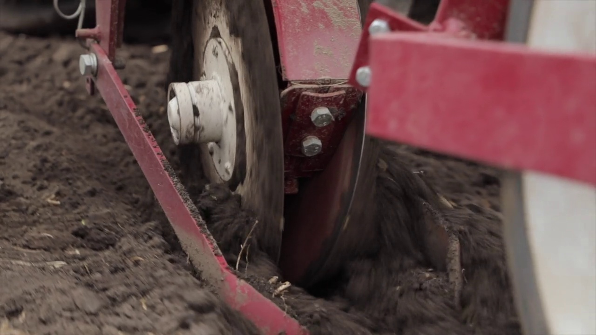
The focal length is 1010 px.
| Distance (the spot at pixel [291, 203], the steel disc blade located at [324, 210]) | 7.9 cm |
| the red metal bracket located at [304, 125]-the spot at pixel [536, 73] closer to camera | the spot at pixel [536, 73] |
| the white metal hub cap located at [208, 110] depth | 104.8 cm |
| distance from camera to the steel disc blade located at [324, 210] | 100.1 cm |
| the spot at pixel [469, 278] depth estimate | 97.6 cm |
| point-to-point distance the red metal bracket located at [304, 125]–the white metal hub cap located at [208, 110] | 14.1 cm |
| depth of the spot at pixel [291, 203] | 107.3 cm |
